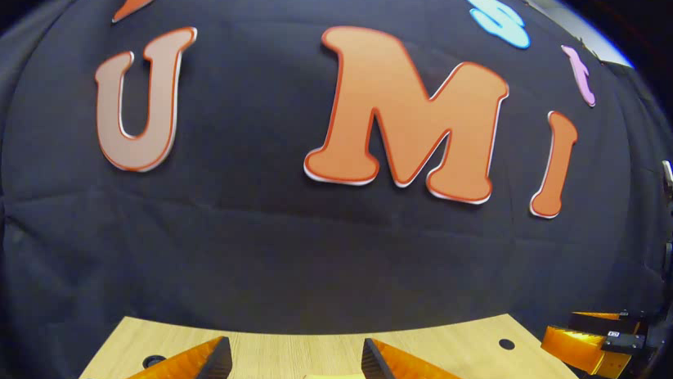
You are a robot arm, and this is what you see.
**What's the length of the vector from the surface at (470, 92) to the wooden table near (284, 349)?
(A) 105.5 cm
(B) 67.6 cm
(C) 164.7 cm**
B

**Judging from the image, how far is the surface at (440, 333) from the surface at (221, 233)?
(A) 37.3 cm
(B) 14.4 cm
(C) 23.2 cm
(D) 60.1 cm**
D

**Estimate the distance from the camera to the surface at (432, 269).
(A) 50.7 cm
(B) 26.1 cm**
A

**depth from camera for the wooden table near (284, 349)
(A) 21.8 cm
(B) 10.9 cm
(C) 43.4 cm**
C

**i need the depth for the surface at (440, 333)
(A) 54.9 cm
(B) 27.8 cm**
A

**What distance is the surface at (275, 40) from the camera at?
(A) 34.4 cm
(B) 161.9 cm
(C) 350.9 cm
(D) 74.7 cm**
A

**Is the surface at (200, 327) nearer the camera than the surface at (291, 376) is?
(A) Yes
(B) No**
B

